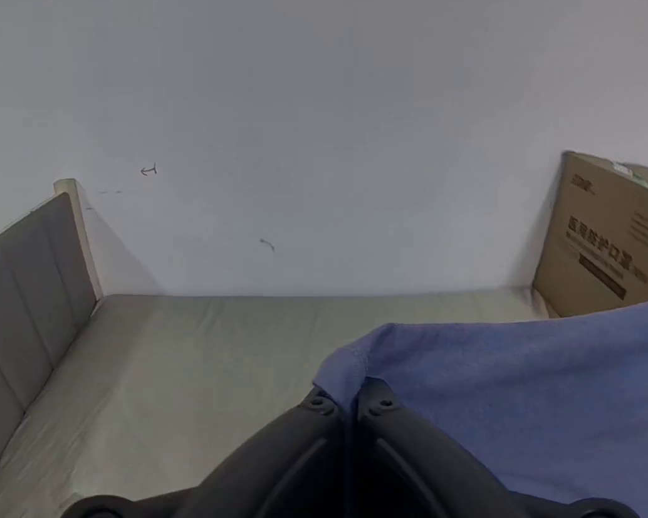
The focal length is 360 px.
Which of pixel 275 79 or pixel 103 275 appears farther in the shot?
pixel 103 275

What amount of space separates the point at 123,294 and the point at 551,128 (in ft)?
4.790

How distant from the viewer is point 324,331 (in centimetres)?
94.6

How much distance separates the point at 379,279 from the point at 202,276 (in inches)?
21.57

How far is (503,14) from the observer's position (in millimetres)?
730

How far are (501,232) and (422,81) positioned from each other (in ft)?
1.797

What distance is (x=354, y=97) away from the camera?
2.766 feet

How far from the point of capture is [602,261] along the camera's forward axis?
2.607 feet

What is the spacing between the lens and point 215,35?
2.439ft

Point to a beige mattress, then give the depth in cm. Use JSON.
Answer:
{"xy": [207, 365], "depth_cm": 81.3}

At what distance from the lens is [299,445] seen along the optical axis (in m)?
0.076

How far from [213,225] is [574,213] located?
3.584 feet

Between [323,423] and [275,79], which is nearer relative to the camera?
[323,423]

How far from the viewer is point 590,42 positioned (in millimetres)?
749

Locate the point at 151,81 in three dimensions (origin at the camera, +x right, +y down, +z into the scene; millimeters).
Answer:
(-458, -450, 783)

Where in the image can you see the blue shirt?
(566, 410)

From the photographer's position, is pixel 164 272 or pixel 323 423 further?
pixel 164 272

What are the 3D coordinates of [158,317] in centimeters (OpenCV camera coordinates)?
(-47.9, 17.6, 96.3)

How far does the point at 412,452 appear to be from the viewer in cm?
7.1
